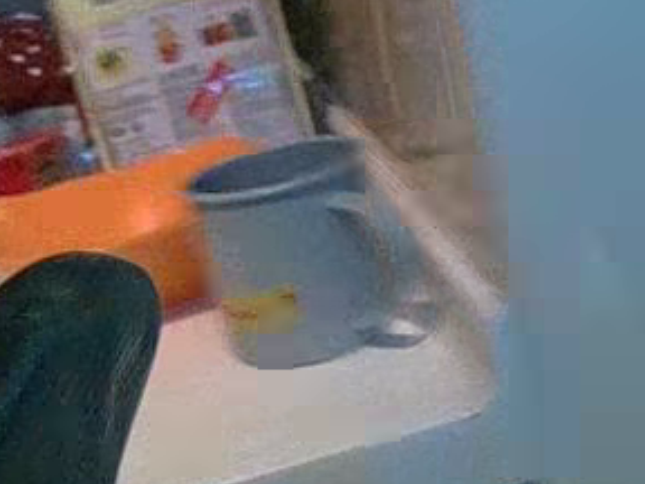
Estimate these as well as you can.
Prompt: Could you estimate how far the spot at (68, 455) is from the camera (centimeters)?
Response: 7.9

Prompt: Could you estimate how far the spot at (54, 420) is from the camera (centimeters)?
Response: 7.6

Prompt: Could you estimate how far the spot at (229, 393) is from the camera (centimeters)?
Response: 38.2

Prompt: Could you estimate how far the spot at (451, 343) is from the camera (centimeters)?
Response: 36.2

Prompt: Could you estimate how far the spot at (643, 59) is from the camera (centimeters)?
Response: 29.1

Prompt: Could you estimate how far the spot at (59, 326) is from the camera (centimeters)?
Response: 8.1

